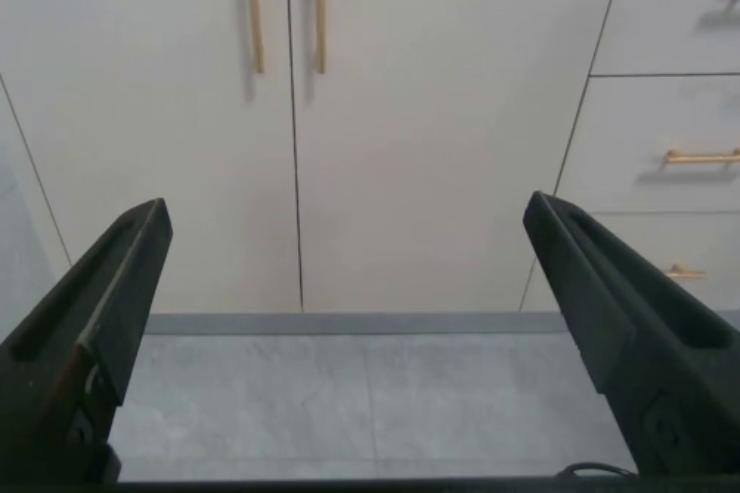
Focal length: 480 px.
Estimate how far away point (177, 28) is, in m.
0.604
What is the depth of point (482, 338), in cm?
97.7
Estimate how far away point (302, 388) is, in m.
0.881
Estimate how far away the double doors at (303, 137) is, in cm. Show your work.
Actual size ≈ 78.6 cm
Edges: (25, 137), (567, 137)
Size in the image = 567 − 25 = 542 px
Distance = focal length × actual size ÷ size in the image = 480 × 78.6 ÷ 542 = 69.6 cm
